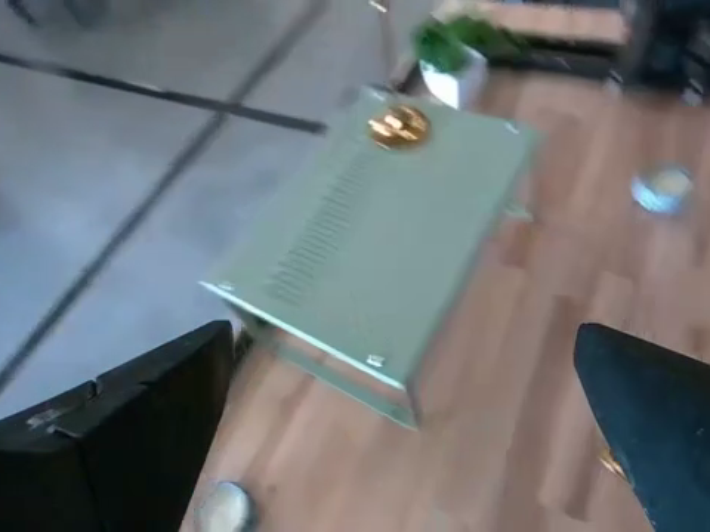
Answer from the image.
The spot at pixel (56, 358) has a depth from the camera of 1.691 meters.
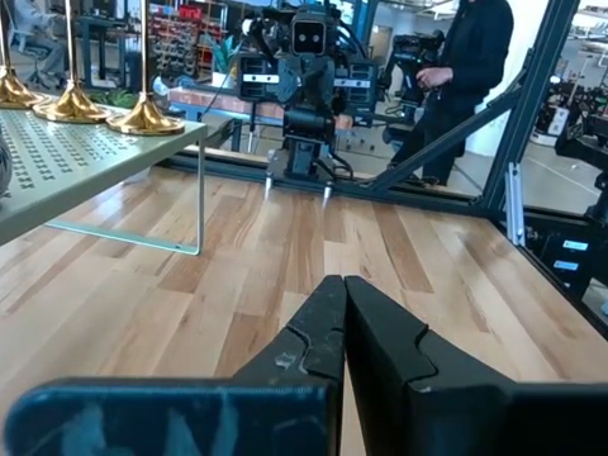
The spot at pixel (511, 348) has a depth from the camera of 0.405 meters.
